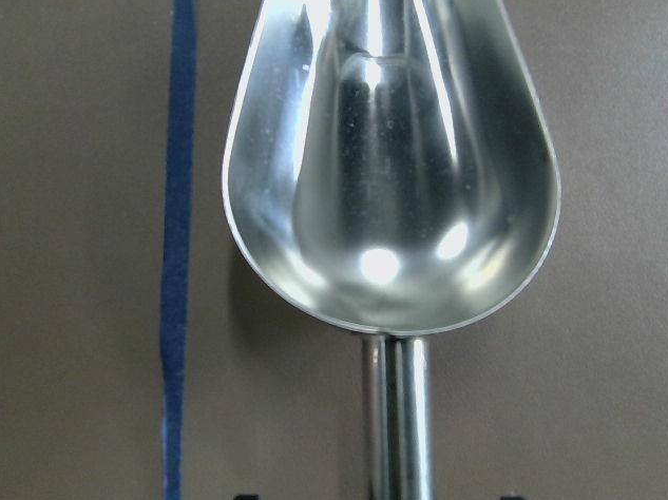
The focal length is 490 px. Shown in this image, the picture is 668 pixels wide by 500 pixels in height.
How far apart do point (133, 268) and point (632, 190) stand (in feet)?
0.629

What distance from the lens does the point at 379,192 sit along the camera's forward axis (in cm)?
17.3

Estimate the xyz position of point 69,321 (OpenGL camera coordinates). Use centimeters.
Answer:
(-9.7, -2.6, -17.9)

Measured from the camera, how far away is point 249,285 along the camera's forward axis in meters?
0.181

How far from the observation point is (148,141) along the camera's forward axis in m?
0.186

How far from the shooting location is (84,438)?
0.573 ft

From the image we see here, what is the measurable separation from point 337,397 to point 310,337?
24 mm

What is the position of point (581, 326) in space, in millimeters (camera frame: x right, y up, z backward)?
(93, -29, -182)

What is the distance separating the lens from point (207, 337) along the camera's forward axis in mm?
179

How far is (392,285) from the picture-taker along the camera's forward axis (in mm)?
164

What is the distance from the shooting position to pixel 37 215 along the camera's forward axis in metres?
0.182

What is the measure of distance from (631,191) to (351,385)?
13.0 centimetres

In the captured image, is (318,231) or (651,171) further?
(651,171)

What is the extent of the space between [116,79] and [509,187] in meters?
0.153

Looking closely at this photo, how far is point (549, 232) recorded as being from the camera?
17.1 centimetres

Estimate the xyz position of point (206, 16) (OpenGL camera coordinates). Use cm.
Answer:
(-5.0, 9.2, -19.1)

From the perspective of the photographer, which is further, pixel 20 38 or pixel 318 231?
pixel 20 38

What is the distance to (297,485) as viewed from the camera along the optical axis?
174 millimetres

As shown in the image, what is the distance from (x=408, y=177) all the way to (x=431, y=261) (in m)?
0.031

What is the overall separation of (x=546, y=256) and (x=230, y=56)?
5.64 inches
